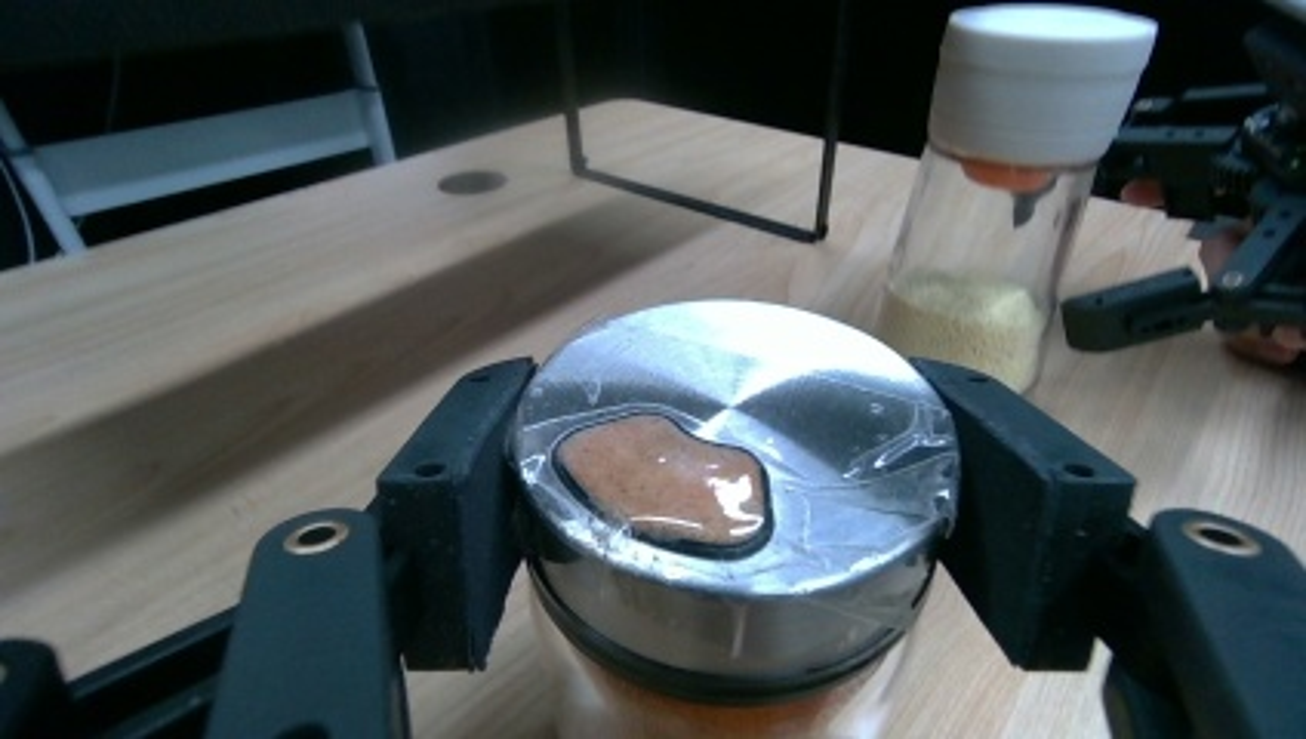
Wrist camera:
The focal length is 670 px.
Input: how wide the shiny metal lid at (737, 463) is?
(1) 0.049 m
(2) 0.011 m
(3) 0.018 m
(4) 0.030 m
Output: (1)
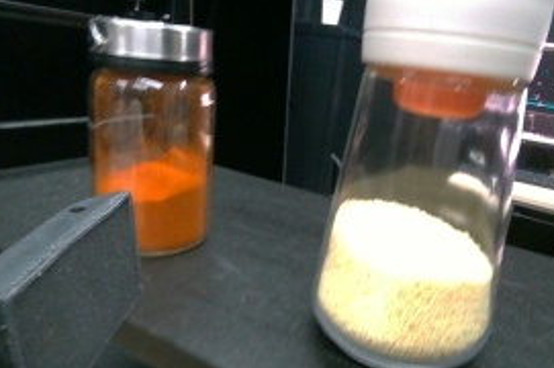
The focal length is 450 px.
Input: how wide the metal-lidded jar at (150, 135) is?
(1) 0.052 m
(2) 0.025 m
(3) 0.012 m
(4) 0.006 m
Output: (1)
